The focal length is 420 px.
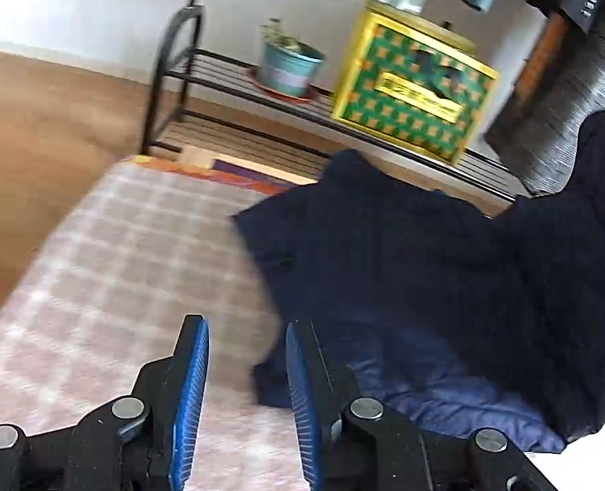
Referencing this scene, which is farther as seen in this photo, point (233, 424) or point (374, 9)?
point (374, 9)

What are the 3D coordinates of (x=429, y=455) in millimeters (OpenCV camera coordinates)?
(26, 41, 72)

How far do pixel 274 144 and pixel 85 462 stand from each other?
1.20 metres

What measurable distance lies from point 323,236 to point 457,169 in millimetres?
730

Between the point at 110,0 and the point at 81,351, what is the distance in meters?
1.37

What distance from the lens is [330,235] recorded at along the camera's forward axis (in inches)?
16.32

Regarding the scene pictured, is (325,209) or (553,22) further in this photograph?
(553,22)

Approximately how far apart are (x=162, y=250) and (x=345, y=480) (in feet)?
1.09

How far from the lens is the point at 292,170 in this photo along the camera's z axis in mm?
1099

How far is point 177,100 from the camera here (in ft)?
3.80

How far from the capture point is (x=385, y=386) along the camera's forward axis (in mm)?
290

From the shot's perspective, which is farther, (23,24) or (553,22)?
(23,24)

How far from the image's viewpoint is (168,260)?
360 millimetres

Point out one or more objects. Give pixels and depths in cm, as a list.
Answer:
- dark navy quilted jacket (444,284): 39.7 cm
- pink checked blanket (134,271): 33.9 cm

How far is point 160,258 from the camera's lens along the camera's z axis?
359mm

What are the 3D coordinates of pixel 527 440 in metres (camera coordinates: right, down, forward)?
(0.190, 0.159, 0.280)

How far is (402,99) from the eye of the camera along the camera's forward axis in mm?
880

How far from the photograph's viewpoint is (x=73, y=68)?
1259mm
